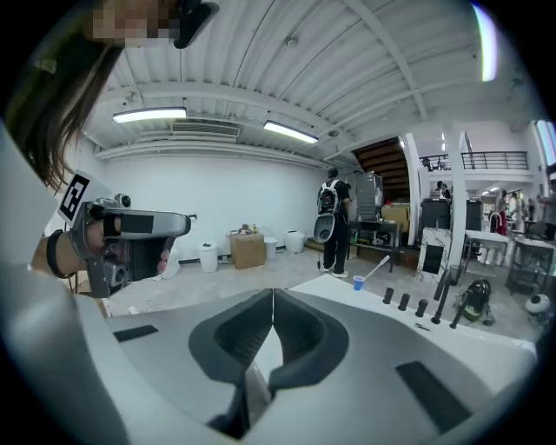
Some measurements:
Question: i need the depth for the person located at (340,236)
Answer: Depth: 6 ft.

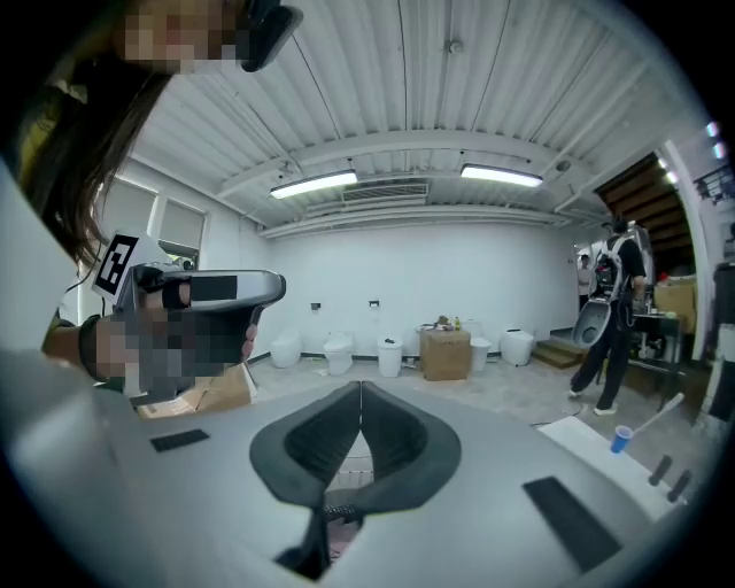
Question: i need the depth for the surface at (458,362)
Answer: Depth: 7 ft.

